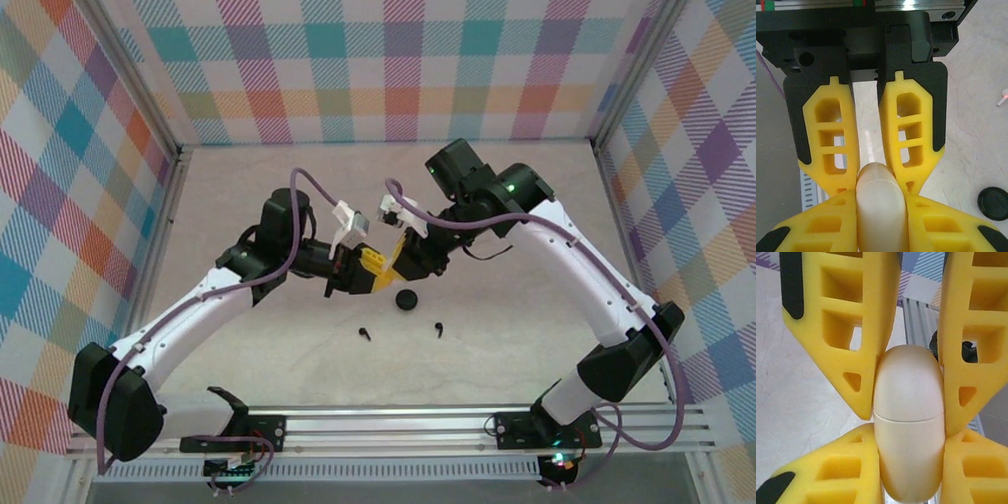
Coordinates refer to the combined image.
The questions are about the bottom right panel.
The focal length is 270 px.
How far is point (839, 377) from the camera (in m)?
0.073
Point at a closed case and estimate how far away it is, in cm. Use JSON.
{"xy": [907, 463], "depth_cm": 6.7}
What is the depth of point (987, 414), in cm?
52.9
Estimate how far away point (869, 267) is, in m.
0.064
